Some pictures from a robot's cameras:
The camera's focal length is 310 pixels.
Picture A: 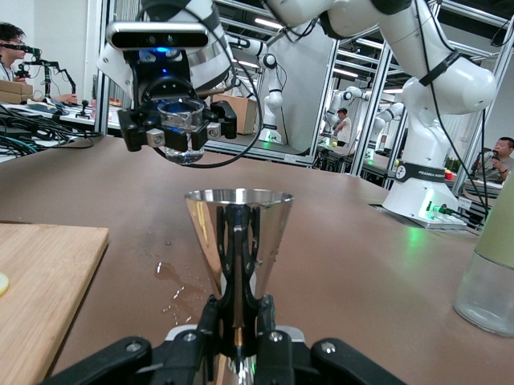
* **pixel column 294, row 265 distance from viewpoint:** 17.3 inches
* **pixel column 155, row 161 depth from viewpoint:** 38.2 inches
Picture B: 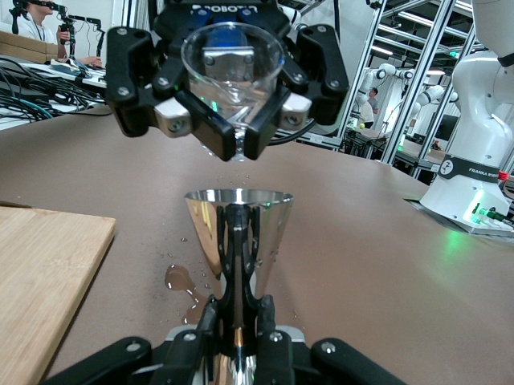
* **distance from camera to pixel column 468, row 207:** 27.8 inches
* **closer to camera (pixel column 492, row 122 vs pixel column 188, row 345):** Pixel column 188, row 345
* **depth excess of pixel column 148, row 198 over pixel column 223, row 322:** 12.8 inches
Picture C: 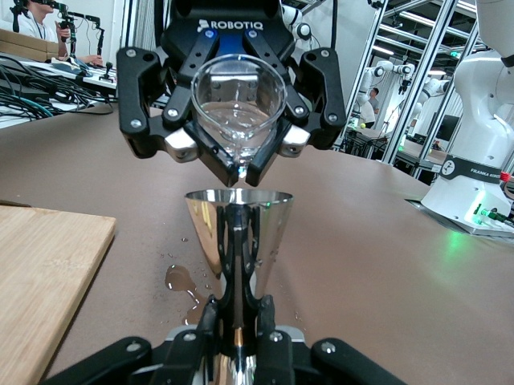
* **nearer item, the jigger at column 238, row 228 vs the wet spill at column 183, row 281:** The jigger
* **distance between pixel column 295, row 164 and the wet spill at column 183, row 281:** 27.1 inches
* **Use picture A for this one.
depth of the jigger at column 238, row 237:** 4.5 inches
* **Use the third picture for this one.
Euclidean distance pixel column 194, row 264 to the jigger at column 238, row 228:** 9.1 inches
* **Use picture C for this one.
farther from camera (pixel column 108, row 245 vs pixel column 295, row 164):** Pixel column 295, row 164
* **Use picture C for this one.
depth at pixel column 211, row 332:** 5.0 inches
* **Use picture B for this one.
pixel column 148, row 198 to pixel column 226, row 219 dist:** 14.7 inches
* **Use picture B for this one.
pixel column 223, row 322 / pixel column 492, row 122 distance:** 30.7 inches
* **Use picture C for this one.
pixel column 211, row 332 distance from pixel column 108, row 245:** 9.4 inches
